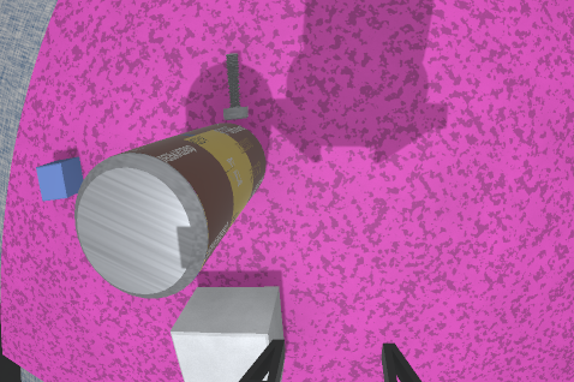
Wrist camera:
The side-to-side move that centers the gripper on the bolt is 0.062 metres to the left.
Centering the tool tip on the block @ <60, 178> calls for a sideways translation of 0.188 metres to the left.
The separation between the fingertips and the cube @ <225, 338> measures 0.119 metres.
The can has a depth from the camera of 0.114 metres.
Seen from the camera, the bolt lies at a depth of 0.215 metres.
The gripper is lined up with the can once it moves 0.053 metres to the left and 0.044 metres up.
